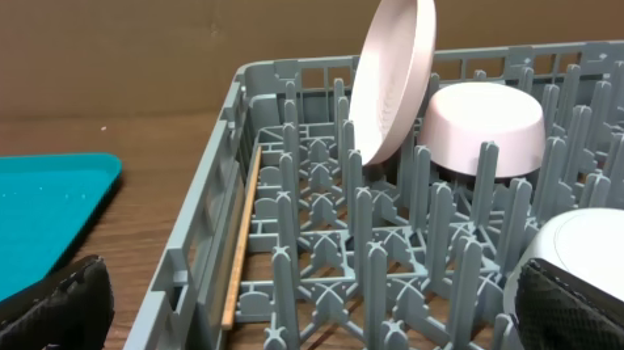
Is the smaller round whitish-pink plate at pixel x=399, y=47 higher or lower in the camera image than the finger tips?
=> higher
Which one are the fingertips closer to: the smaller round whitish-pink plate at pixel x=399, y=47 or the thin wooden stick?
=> the thin wooden stick
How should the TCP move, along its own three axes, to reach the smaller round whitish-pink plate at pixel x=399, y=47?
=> 8.4 cm to the right, 3.5 cm down and 34.3 cm forward
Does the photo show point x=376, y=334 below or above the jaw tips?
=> below
